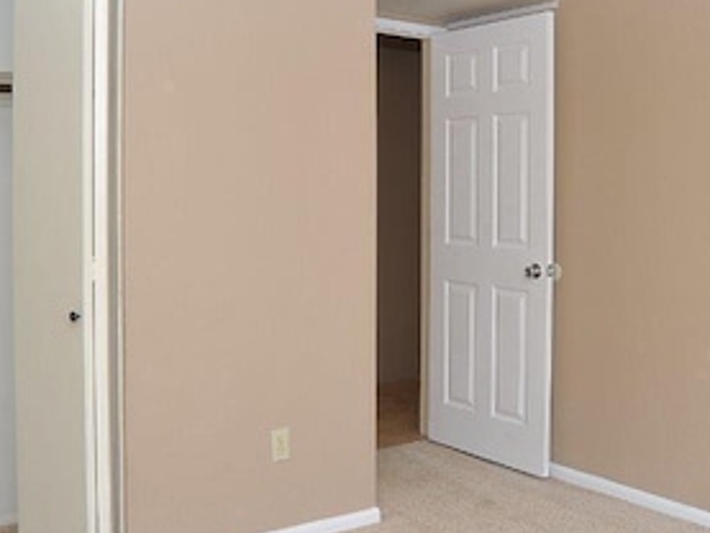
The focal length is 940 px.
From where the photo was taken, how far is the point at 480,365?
14.9ft

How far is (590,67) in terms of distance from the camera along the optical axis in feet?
13.2

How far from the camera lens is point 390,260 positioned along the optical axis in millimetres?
6389

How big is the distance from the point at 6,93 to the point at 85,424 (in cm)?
143

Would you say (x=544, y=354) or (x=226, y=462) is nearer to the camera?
(x=226, y=462)

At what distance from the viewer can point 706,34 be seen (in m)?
3.51

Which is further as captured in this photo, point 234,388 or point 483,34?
point 483,34

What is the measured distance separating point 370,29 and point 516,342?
1612mm

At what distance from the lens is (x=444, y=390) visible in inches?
188

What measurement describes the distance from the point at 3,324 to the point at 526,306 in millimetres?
2199

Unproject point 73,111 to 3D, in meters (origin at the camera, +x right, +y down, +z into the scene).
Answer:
(-0.80, -0.44, 2.74)

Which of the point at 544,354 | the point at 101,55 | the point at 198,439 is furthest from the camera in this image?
the point at 544,354

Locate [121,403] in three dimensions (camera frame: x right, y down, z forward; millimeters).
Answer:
(-756, 448, 3128)

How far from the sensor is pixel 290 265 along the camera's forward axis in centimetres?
347

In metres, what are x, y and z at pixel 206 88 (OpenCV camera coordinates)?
(-0.50, -0.61, 3.23)

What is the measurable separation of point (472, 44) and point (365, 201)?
4.17ft

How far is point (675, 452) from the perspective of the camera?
146 inches

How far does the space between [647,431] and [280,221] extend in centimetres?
175

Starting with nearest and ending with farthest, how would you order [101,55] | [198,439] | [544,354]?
1. [101,55]
2. [198,439]
3. [544,354]

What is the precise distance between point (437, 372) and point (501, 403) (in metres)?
0.51

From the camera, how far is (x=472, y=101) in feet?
14.7

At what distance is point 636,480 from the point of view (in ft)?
12.7

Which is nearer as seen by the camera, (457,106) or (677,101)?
(677,101)
